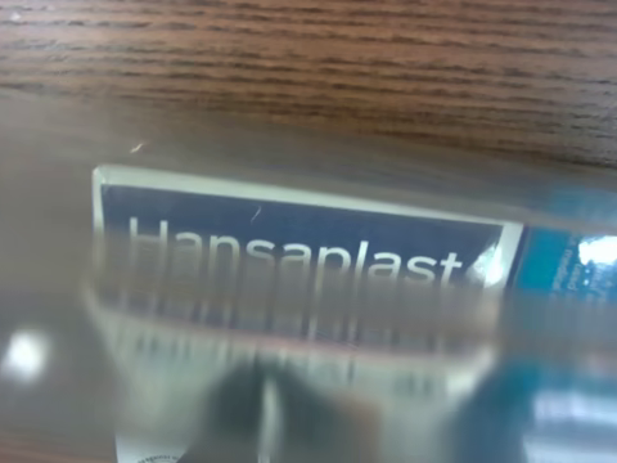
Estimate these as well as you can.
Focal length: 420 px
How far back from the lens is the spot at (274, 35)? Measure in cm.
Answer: 9.9 cm
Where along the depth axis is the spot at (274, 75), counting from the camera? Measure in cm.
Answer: 10.3 cm
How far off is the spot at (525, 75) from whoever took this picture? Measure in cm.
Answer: 10.3 cm
